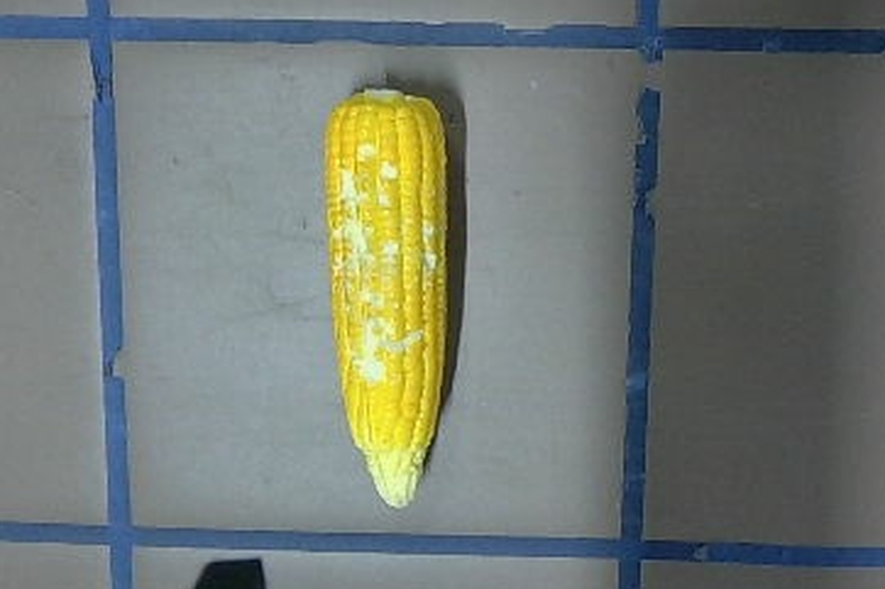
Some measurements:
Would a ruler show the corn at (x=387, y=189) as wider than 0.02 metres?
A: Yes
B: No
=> A
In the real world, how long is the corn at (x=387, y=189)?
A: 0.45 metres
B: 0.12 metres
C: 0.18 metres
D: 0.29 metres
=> C
